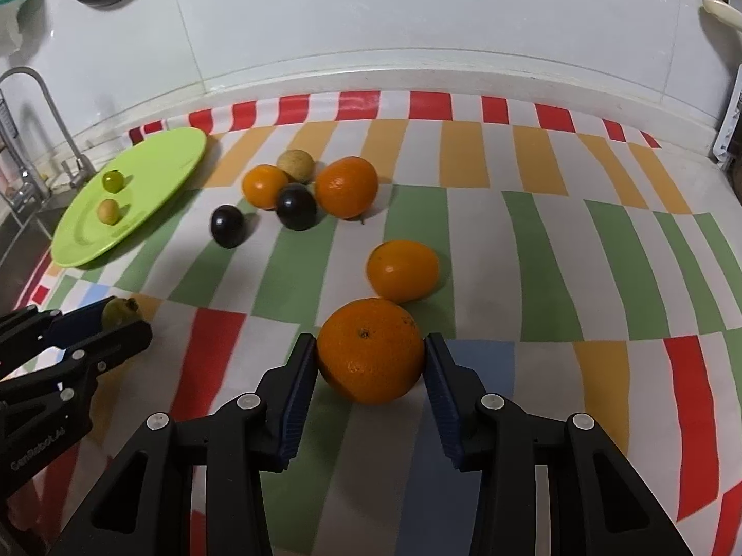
the dark plum broader than 4 centimeters
(yes/no) No
Please tell me the depth of the tan fruit as seen from the camera. I need it in centimetres. A rough figure will do. Just the number. 22
